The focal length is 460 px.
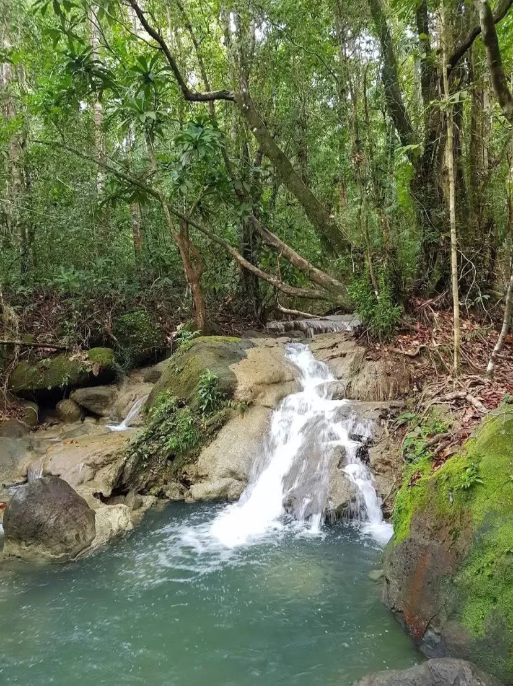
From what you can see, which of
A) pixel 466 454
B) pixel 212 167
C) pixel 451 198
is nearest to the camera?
pixel 466 454

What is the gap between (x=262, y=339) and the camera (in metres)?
9.84

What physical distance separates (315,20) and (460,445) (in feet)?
28.4

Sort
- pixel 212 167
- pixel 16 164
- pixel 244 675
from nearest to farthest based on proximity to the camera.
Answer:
pixel 244 675 → pixel 212 167 → pixel 16 164

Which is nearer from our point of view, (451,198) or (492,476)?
(492,476)

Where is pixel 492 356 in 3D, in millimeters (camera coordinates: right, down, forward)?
(2437, 141, 4719)

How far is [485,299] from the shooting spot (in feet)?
22.9

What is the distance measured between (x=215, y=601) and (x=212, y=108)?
363 inches

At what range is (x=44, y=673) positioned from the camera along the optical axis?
3426 millimetres

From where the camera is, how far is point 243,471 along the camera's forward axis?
660 centimetres

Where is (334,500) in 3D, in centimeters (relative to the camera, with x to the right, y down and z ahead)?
(96, 193, 561)

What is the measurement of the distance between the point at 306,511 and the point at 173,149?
7.06 meters

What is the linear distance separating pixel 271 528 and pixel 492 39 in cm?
518

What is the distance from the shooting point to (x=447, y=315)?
7.19m

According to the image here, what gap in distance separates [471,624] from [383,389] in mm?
4030

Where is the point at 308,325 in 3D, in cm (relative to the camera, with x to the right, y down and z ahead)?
(128, -43, 1137)

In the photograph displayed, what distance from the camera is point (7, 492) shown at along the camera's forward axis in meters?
6.70

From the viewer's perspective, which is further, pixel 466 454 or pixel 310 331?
pixel 310 331

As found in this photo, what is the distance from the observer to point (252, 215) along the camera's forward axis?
9.30 metres

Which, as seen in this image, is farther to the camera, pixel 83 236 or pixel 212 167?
pixel 83 236

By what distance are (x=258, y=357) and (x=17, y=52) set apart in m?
7.22

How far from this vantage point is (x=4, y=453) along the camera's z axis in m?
7.38

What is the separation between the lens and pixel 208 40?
10391 mm
